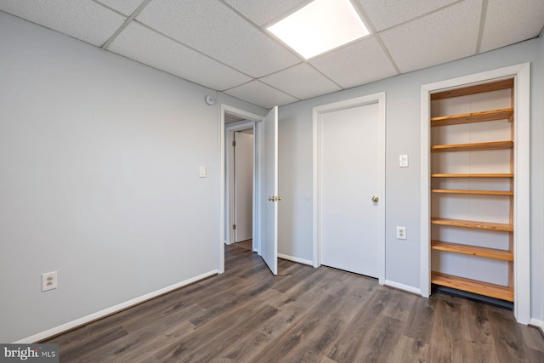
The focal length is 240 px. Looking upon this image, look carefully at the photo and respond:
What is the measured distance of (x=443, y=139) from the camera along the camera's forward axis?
7.93 feet

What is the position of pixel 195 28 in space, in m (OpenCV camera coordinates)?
(-0.54, -1.08, 1.66)

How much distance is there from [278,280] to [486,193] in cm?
216

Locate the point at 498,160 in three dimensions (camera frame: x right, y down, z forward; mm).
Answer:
(2087, -196, 2170)

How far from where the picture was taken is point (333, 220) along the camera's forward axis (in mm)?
3012

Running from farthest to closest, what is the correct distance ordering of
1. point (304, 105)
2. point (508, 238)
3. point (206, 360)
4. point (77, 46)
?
point (304, 105), point (508, 238), point (77, 46), point (206, 360)

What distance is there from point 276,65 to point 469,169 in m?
2.11

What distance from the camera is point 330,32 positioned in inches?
69.5

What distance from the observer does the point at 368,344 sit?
164cm

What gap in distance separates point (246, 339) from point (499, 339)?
1.79 meters

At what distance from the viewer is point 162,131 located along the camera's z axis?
232 cm

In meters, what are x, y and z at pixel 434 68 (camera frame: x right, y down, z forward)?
(1.53, -1.07, 2.22)

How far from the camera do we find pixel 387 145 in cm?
252

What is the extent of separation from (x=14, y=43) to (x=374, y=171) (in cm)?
316

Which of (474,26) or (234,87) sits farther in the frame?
(234,87)

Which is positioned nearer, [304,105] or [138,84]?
[138,84]

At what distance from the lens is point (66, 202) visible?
5.75 ft

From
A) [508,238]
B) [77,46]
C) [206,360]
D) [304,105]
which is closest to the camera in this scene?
[206,360]

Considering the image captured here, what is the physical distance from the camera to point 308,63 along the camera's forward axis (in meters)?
2.17

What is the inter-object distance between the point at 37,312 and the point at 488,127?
3969 mm

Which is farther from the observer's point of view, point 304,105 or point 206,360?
point 304,105

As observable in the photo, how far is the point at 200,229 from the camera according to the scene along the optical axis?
8.72ft

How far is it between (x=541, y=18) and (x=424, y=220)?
165 centimetres
